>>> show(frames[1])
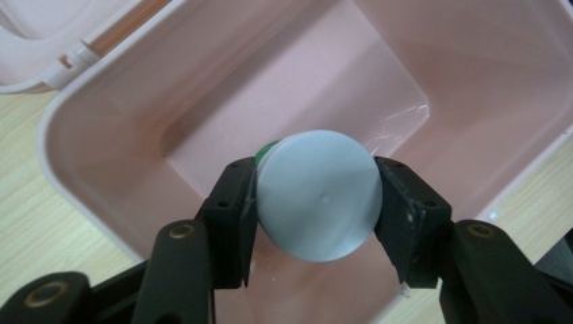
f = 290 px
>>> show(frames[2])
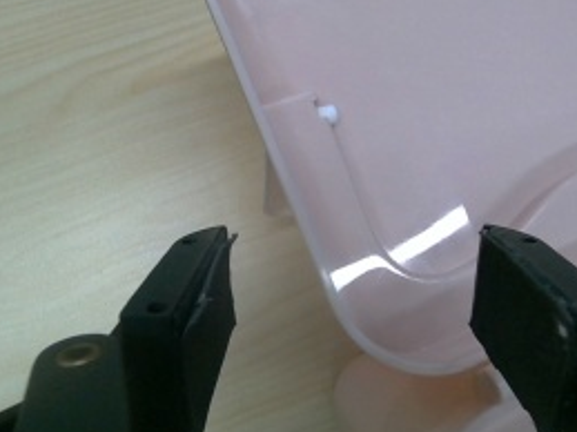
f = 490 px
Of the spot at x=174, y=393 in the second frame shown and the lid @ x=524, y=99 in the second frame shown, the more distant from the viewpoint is the lid @ x=524, y=99 in the second frame shown.
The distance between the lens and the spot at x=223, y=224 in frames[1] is 7.1 cm.
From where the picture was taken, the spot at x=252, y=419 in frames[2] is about 22.1 cm away.
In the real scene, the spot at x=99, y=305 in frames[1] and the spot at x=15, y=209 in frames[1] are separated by 23.2 cm, point to point.
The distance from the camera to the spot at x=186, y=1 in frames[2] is 24.4 cm.
